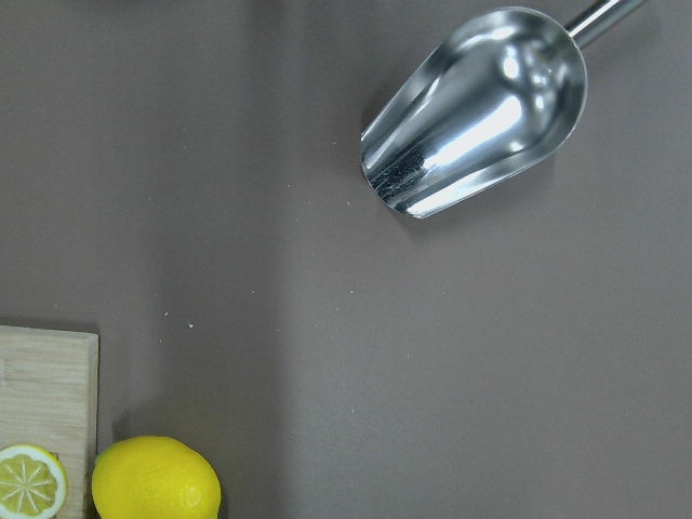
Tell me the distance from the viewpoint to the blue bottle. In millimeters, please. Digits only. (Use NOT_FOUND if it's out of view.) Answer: NOT_FOUND
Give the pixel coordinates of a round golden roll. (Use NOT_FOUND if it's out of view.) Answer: NOT_FOUND
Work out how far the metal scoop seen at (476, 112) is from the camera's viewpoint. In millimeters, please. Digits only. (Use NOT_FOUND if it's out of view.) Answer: 322
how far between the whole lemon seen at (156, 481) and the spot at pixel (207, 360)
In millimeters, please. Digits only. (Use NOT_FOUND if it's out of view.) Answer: 84
